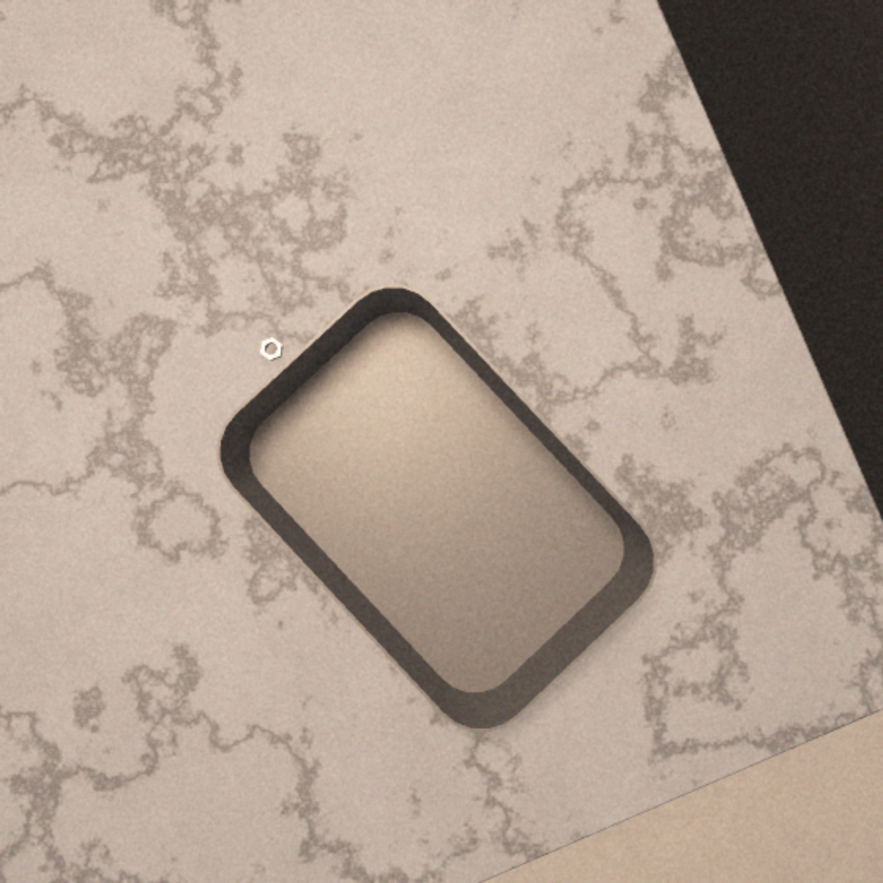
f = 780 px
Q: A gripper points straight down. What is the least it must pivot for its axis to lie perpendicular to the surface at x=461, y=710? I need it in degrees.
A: About 90 degrees
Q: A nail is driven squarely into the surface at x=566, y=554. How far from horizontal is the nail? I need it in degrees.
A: About 90 degrees
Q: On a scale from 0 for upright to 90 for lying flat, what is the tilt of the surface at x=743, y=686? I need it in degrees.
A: About 90 degrees
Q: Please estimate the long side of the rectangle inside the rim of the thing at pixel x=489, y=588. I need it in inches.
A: About 9.3 inches
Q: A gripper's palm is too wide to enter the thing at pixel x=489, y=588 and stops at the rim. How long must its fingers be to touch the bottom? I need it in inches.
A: About 2.8 inches
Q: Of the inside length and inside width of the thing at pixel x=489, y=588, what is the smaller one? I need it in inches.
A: About 6.1 inches
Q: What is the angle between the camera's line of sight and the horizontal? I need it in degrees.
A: About 88 degrees
